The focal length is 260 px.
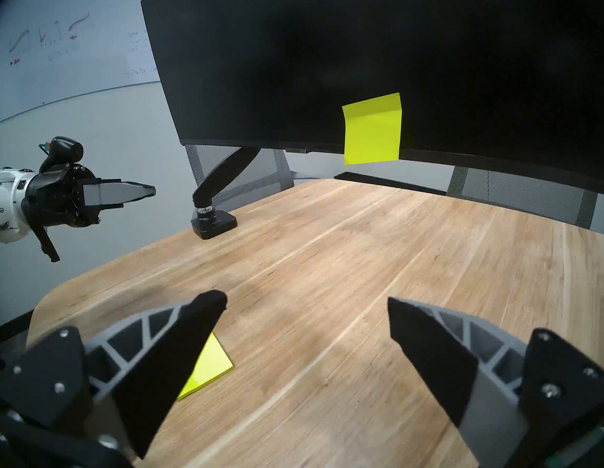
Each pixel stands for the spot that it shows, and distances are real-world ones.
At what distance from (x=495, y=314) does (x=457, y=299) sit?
5.8 centimetres

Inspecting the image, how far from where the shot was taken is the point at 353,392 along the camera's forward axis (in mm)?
270

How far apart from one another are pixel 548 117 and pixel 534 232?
49.5cm

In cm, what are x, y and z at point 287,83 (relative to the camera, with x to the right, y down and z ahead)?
(-2.1, -20.6, 33.6)

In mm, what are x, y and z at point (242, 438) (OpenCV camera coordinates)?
(-60, 206, 234)

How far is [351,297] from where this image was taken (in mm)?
402

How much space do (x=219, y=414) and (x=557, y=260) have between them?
24.93 inches

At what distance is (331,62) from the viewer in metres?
0.278

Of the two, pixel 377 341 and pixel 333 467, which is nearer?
pixel 333 467

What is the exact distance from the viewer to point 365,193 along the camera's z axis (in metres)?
0.792

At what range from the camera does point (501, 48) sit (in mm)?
165

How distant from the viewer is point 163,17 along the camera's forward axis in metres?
0.441

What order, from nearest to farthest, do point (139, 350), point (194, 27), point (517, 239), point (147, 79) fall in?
point (139, 350)
point (194, 27)
point (517, 239)
point (147, 79)

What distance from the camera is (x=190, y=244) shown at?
1.950ft

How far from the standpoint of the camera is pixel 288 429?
0.240m

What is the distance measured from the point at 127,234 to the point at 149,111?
81.2 centimetres

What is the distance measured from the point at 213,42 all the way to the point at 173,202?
159.4 cm

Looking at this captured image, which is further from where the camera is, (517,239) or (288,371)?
(517,239)

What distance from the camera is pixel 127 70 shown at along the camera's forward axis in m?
1.342

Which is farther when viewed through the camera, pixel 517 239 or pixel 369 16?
pixel 517 239

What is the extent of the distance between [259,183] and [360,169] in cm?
201.5

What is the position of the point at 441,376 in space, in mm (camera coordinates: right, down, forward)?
(46, 48, 79)

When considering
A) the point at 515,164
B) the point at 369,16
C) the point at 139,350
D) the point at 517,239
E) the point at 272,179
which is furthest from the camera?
the point at 272,179
